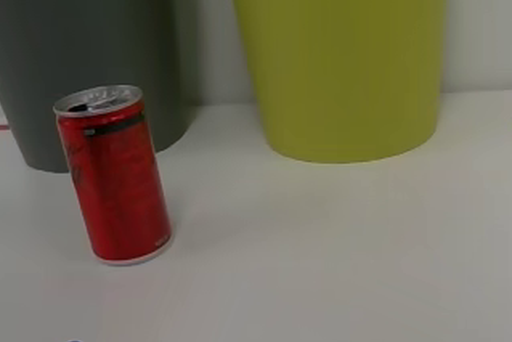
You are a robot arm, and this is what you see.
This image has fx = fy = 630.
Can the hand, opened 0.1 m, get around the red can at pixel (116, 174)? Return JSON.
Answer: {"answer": true}
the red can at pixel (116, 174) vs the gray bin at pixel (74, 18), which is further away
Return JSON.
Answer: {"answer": "gray bin"}
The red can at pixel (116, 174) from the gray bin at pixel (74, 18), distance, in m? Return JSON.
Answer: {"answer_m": 0.188}
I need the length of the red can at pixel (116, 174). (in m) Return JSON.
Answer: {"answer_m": 0.110}
